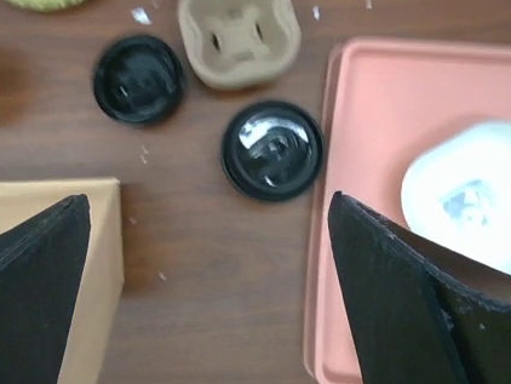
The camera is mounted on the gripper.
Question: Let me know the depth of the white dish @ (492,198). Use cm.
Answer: 45

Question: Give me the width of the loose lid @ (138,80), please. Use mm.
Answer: 93

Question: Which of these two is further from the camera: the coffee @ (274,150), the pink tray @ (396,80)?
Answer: pink tray

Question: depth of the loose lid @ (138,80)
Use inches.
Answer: 19

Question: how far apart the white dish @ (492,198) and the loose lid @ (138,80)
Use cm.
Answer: 36

